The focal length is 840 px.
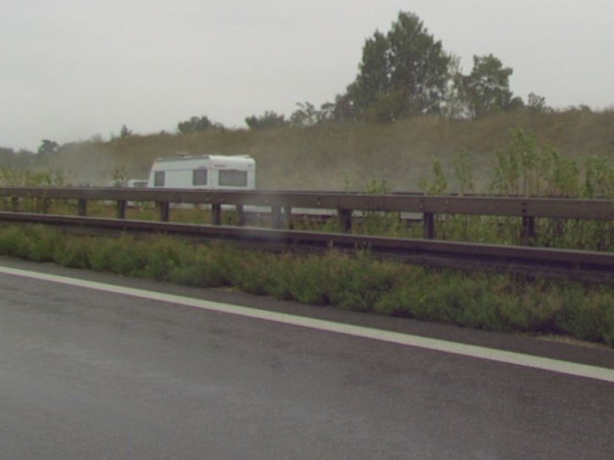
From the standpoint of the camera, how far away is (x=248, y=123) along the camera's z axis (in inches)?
2625

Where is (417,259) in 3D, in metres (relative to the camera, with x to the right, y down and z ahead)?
(1.18, 0.30, 8.96)

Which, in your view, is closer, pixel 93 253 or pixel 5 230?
pixel 93 253

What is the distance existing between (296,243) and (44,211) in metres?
7.31

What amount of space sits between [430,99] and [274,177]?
39.5 meters

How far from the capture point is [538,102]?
154 feet

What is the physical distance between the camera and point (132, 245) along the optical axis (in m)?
12.9

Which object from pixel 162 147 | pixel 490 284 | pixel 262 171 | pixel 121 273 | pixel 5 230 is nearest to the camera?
pixel 490 284

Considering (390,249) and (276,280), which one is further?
(276,280)

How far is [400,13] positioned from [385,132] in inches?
931

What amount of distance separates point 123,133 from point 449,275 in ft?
249

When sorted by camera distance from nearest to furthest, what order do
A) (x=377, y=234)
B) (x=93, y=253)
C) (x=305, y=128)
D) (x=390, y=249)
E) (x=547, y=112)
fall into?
(x=390, y=249)
(x=377, y=234)
(x=93, y=253)
(x=547, y=112)
(x=305, y=128)

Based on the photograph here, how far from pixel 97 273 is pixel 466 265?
659 cm

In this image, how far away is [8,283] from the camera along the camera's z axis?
475 inches

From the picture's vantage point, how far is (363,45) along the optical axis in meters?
72.1

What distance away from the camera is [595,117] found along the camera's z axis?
42.7 metres

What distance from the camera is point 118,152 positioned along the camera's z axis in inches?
2946

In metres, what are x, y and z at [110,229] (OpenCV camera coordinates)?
(-3.01, -0.03, 13.71)

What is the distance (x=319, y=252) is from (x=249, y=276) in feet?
3.57

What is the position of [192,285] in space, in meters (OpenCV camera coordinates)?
(-1.42, 0.66, 11.18)

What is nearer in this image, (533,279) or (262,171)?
(533,279)

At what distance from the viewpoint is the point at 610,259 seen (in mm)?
7175

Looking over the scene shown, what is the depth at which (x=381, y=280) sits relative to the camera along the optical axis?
352 inches
